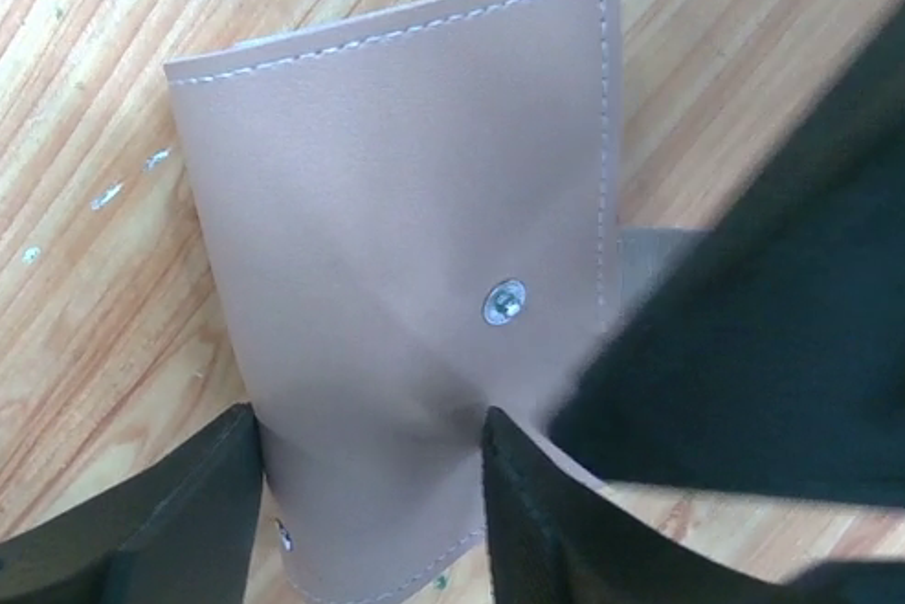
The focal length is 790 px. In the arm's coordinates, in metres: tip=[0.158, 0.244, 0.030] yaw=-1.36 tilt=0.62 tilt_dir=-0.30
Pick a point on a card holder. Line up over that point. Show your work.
Card holder: pixel (397, 197)
Going straight down, the gripper lands at: (361, 418)
Gap right in the image ≈ 0.007 m
Gap up in the image ≈ 0.041 m
Image right, in the arm's axes = (cos(yaw), sin(yaw)) = (cos(-1.36), sin(-1.36)) = (0.209, -0.978)
Image up, in the arm's axes = (-sin(yaw), cos(yaw)) = (0.978, 0.209)
Move = gap right * image right + gap up * image up = 0.007 * (0.209, -0.978) + 0.041 * (0.978, 0.209) = (0.042, 0.002) m
Goal = tip + move = (0.158, 0.244) + (0.042, 0.002) = (0.200, 0.246) m
Distance to move = sqrt(0.042^2 + 0.002^2) = 0.042 m
Lined up already (within 0.02 m)? 0.042 >= 0.02, so no
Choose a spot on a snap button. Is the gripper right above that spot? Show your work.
Snap button: pixel (505, 303)
Going straight down, the gripper lands at: (361, 418)
Gap right in the image ≈ 0.031 m
Gap up in the image ≈ 0.018 m
Image right, in the arm's axes = (cos(yaw), sin(yaw)) = (cos(-1.36), sin(-1.36)) = (0.209, -0.978)
Image up, in the arm's axes = (-sin(yaw), cos(yaw)) = (0.978, 0.209)
Move = gap right * image right + gap up * image up = 0.031 * (0.209, -0.978) + 0.018 * (0.978, 0.209) = (0.024, -0.027) m
Goal = tip + move = (0.158, 0.244) + (0.024, -0.027) = (0.182, 0.217) m
Distance to move = sqrt(0.024^2 + (-0.027)^2) = 0.036 m
Lined up (within 0.02 m)? 0.036 >= 0.02, so no
